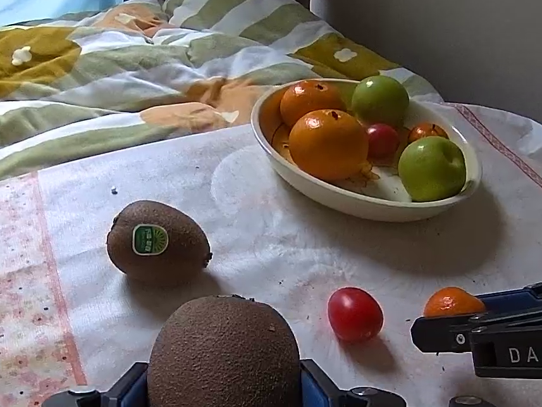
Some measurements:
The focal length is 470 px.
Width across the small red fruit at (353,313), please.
The span of the small red fruit at (353,313) from edge to edge is 3.1 centimeters.
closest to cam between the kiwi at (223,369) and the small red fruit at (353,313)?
Checking the kiwi at (223,369) against the small red fruit at (353,313), the one with less depth is the kiwi.
